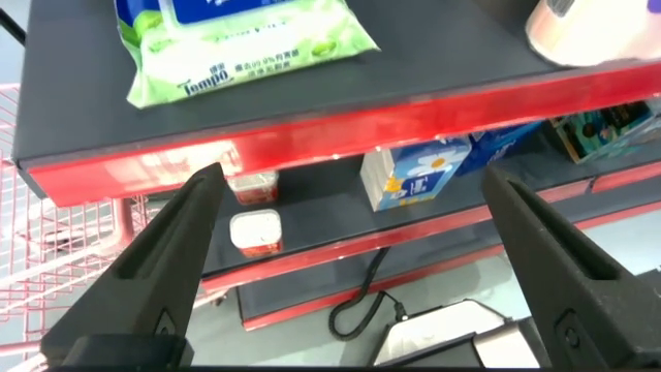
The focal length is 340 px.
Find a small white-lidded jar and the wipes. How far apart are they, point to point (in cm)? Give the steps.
Small white-lidded jar: at (254, 229), depth ≈ 58.8 cm
Wipes: at (248, 47), depth ≈ 25.8 cm
Offset in the image plane ≈ 19.0 cm
Depth offset = 58.8 − 25.8 = 33.0 cm
Total distance = √(offset in the image plane² + depth offset²) = √(19.0² + 33.0²) = 38.1 cm
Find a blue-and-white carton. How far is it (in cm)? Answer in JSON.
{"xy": [414, 177], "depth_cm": 58.8}
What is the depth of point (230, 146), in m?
0.276
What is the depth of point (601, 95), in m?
0.344
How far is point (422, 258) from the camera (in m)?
1.074
